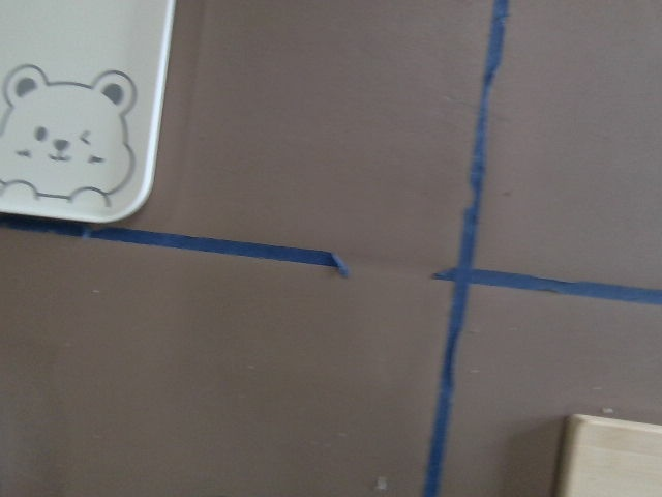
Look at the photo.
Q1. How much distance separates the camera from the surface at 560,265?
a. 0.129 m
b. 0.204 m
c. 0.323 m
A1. c. 0.323 m

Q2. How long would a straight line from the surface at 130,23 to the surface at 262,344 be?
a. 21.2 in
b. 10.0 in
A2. b. 10.0 in

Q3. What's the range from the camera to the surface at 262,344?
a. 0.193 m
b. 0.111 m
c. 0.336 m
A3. c. 0.336 m

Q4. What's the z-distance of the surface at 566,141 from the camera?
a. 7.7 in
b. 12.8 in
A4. b. 12.8 in

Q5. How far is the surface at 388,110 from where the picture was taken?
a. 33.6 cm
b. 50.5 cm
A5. a. 33.6 cm

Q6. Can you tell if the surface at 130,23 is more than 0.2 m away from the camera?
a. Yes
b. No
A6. a. Yes

